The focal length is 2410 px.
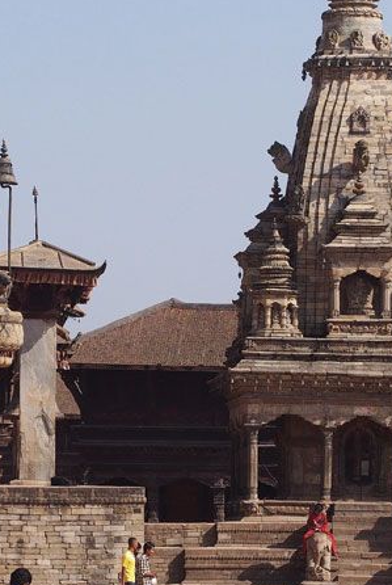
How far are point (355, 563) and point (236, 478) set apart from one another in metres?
9.77

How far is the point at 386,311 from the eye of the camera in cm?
5389

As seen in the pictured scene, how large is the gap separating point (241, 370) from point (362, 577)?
867cm

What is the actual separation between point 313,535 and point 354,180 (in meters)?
13.7

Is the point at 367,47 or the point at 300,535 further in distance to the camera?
the point at 367,47

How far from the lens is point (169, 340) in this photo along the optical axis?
207ft

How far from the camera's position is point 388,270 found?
178ft

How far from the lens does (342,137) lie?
55515mm

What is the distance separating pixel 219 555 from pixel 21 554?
4478mm

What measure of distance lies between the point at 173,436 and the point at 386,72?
38.4 feet

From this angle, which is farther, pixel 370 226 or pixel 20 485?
pixel 370 226

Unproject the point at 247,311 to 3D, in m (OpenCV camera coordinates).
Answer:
(1.19, 0.44, 56.31)

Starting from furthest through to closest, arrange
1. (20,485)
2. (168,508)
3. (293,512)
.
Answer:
1. (168,508)
2. (293,512)
3. (20,485)

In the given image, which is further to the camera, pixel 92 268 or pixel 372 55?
pixel 372 55

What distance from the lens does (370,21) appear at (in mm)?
56831

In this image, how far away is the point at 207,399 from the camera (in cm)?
6259

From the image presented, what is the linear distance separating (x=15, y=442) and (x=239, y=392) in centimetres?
650

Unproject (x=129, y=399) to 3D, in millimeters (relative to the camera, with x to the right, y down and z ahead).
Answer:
(-1734, 2770, 62568)

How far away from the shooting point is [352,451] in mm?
53885

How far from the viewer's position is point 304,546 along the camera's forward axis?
144 ft

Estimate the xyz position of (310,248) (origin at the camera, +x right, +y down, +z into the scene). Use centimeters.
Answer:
(261, -100, 5513)

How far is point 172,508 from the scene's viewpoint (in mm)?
62897

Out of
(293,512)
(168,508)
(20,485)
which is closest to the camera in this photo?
(20,485)
